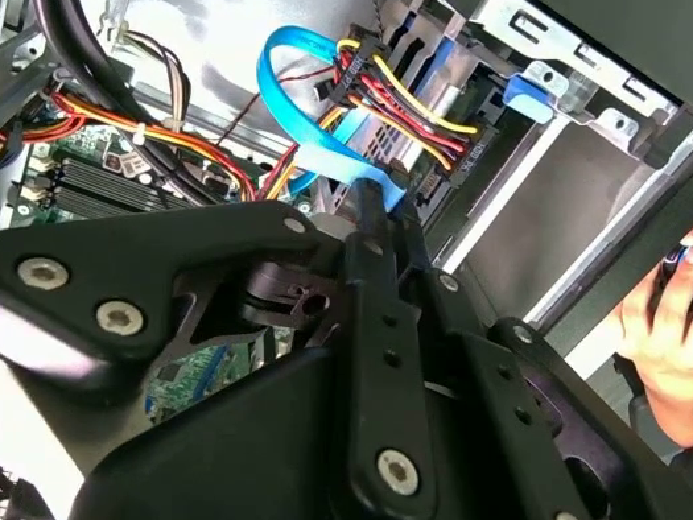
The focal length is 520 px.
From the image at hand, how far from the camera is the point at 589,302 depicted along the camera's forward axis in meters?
0.21

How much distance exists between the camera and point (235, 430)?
2.71 inches

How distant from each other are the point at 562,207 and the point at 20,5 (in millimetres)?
291

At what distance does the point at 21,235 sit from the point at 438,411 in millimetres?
71

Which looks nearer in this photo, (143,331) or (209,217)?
(143,331)

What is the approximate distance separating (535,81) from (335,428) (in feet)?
0.47

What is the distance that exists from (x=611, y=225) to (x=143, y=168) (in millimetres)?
247

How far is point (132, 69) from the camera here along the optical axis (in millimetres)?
297

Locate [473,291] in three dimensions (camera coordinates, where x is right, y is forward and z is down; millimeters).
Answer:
(72, 297, 17)

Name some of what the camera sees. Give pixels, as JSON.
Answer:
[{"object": "flat blue ribbon cable", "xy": [316, 133]}]

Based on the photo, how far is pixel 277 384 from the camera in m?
0.08

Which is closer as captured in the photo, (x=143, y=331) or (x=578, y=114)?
(x=143, y=331)

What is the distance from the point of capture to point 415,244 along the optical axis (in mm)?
139

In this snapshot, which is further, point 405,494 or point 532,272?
point 532,272

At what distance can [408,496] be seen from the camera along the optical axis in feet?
0.21

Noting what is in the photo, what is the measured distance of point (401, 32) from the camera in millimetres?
254

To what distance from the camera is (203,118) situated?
323mm

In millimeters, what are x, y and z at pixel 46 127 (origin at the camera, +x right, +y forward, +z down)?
(-160, 273, -71)
